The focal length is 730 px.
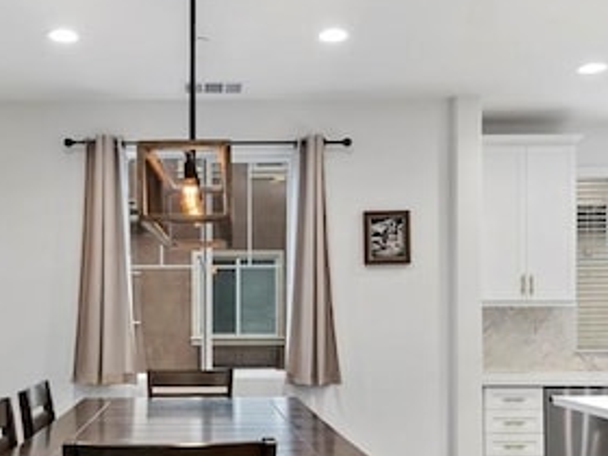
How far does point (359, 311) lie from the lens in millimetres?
4784

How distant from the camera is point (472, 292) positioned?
4784 millimetres

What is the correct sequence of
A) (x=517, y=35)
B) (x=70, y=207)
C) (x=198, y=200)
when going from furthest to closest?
(x=70, y=207)
(x=517, y=35)
(x=198, y=200)

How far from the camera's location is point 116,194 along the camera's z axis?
4.61 meters

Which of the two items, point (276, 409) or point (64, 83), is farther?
point (64, 83)

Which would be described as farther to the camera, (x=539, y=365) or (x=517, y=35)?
(x=539, y=365)

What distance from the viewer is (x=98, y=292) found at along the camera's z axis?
4449 millimetres

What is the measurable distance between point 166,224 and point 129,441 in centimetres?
100

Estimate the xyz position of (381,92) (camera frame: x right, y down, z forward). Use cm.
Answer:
(46, -83, 476)

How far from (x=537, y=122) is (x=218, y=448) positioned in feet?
14.7

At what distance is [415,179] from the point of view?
16.1 ft

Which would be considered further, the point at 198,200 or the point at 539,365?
the point at 539,365

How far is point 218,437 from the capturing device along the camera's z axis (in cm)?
242

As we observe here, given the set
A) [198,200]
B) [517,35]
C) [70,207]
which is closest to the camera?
[198,200]

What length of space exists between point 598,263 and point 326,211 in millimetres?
2140

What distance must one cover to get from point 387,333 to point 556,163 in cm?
161

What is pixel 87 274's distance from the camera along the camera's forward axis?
4.47 meters

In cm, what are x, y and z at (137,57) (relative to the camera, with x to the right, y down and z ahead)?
(-89, -90, 397)

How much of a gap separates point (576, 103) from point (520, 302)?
4.42ft

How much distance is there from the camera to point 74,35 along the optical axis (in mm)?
3645

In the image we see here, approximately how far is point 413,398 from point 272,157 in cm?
184

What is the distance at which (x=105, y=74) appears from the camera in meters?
4.23

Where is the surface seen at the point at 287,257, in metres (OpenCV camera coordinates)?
(-0.12, 0.20, 4.87)
